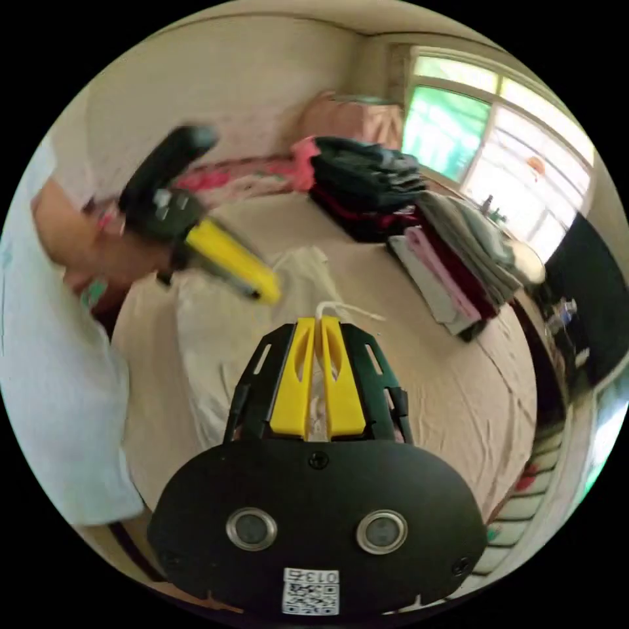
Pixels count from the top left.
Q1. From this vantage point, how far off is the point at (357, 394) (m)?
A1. 0.070 meters

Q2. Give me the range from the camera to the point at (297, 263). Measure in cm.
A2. 37.0 centimeters

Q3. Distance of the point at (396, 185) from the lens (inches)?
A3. 15.9 inches

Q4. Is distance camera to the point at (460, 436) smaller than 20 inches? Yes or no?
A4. yes

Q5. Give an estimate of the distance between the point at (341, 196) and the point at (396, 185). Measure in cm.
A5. 17.9 centimeters

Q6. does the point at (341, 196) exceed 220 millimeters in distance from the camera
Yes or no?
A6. yes

